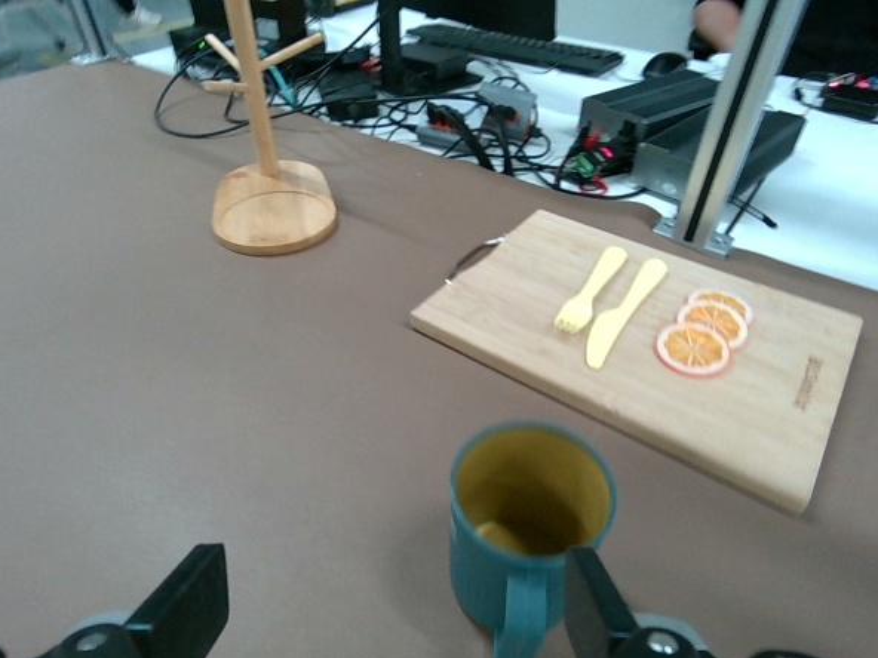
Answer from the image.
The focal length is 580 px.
What's the left-right separation from the fingertips to the cup at (531, 485)? (Unit: centimetres) Roughly is fine. Tell me briefly.
7 centimeters to the right, approximately.

Looking at the image, how far left or right of the fingertips is the wooden board at (751, 423)? (Unit: centimetres) Roughly is fine. Tell me briefly.
From here, 24 centimeters to the right.

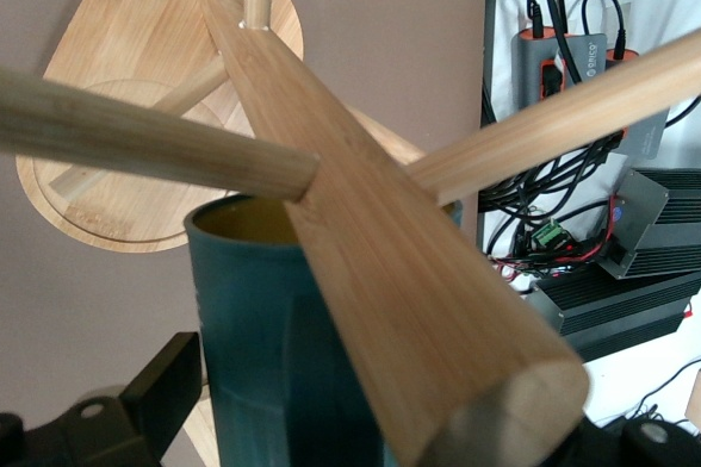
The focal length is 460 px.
What's the left-right separation from the fingertips to the wooden board at (136, 35)? (Unit: centimetres) Roughly is fine. Tell me briefly.
12 centimeters to the left, approximately.

